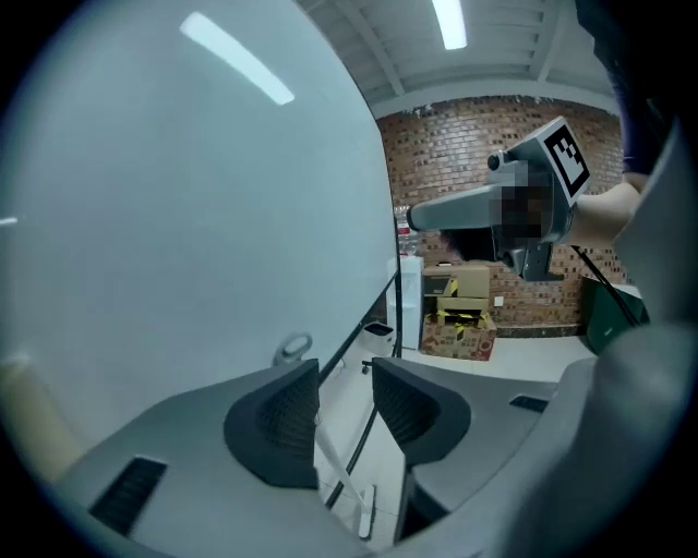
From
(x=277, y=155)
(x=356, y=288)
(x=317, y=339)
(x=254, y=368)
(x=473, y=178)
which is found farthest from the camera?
(x=473, y=178)

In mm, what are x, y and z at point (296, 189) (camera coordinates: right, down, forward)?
(-54, -96, 172)

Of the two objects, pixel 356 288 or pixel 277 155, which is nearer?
pixel 277 155

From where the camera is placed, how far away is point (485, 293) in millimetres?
1046

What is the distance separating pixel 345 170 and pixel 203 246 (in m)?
0.300

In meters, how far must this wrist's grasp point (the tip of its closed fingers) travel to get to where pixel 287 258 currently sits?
0.106

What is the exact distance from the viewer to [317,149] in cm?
21.2

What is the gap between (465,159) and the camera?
45.83 inches

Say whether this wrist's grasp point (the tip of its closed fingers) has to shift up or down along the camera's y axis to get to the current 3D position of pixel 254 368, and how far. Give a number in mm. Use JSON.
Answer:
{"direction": "down", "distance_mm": 28}

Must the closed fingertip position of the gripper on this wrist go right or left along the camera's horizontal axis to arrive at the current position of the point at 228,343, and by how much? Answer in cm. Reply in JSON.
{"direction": "left", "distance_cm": 9.2}

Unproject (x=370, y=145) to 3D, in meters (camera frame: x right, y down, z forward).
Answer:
(0.099, -0.479, 0.524)

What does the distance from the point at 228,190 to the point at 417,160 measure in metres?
1.878

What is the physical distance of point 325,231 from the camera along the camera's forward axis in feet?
0.744

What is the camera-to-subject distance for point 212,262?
0.095m

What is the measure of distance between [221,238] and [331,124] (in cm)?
30.9

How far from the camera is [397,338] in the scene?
1008 mm

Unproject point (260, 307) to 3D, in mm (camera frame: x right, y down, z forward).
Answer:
(-71, 30, 128)

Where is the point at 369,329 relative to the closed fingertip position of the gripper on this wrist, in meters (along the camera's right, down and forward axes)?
(0.239, 0.508, 1.444)

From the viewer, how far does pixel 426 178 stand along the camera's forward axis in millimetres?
1395

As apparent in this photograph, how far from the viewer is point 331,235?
0.240m

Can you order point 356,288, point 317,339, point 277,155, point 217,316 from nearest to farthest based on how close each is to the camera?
point 217,316
point 277,155
point 317,339
point 356,288

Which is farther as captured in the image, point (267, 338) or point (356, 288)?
point (356, 288)

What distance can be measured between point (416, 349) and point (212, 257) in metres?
1.664

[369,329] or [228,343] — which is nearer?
[228,343]

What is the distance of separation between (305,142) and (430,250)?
5.328 ft

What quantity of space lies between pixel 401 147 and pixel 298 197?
1.891 meters

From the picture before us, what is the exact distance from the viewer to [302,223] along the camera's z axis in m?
0.182
